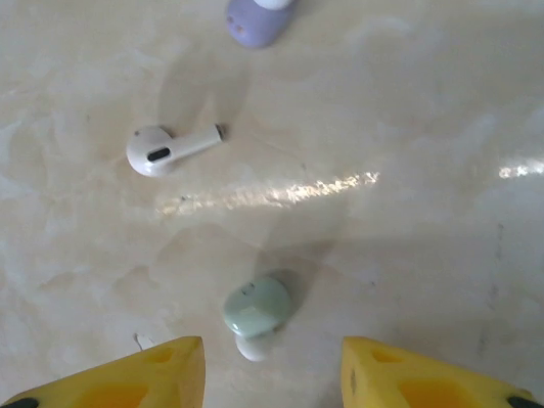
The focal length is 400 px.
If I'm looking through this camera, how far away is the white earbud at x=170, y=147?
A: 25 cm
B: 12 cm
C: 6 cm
B
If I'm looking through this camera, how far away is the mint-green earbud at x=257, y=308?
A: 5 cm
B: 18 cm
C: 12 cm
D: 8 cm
C
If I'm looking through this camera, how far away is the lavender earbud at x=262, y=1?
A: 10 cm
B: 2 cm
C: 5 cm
A
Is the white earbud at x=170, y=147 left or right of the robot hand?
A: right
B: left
B
